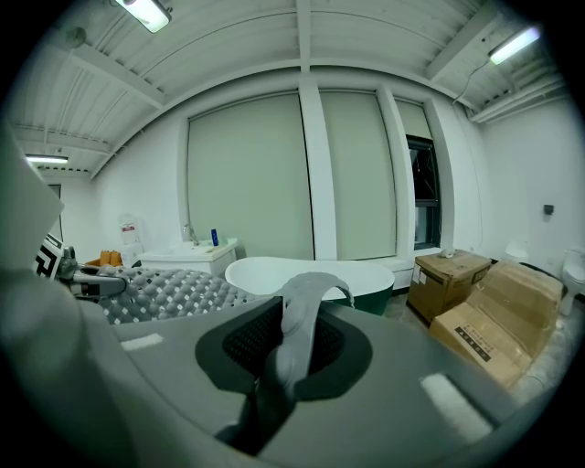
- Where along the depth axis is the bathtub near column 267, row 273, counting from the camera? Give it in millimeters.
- Roughly 1150 mm
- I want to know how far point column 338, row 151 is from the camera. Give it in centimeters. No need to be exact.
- Roughly 120 cm
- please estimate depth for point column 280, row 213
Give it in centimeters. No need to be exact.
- Roughly 137 cm
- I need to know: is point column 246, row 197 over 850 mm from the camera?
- Yes
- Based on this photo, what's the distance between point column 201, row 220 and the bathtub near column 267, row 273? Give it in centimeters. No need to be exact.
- Roughly 99 cm
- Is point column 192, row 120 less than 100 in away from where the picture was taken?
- Yes
